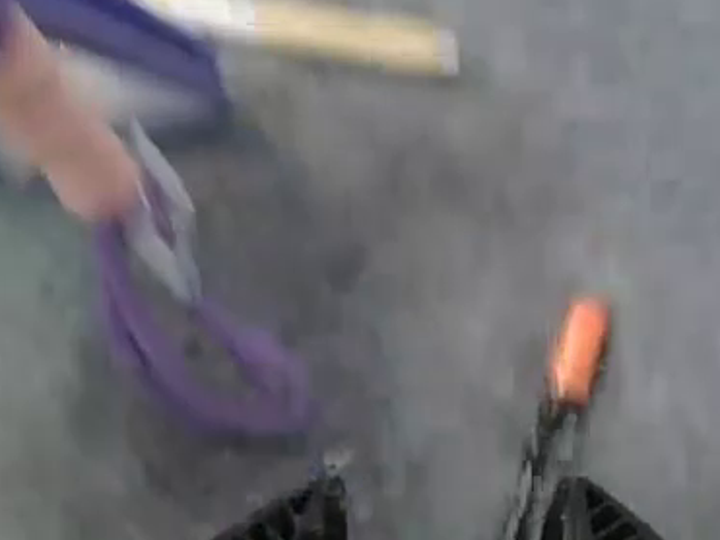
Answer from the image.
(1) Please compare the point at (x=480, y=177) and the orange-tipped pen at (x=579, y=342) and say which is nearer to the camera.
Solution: The orange-tipped pen at (x=579, y=342).
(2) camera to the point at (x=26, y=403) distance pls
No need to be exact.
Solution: 25cm.
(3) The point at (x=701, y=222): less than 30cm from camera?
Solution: Yes.
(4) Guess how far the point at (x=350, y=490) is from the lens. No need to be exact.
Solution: 22cm.
